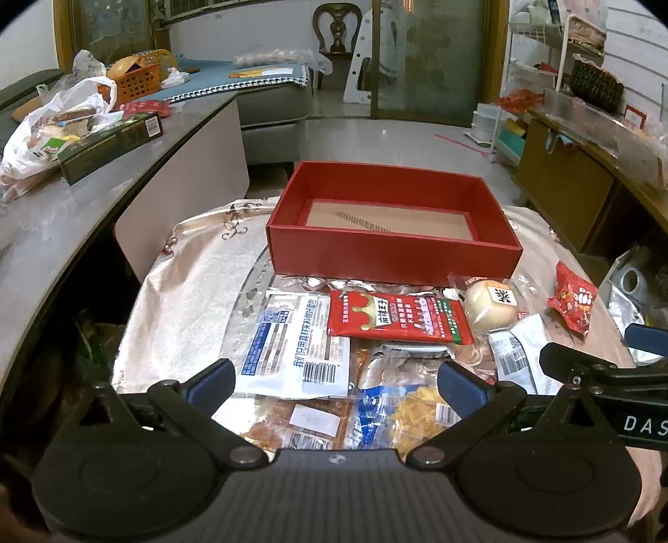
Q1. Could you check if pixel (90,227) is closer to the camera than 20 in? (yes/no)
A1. Yes.

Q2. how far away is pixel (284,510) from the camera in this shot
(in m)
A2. Roughly 0.043 m.

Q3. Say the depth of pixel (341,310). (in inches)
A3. Roughly 11.0 in.

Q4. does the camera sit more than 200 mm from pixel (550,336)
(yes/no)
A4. Yes.

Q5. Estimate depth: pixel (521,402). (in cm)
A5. Roughly 7.8 cm.

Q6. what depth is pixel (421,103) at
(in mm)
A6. Roughly 1653 mm.

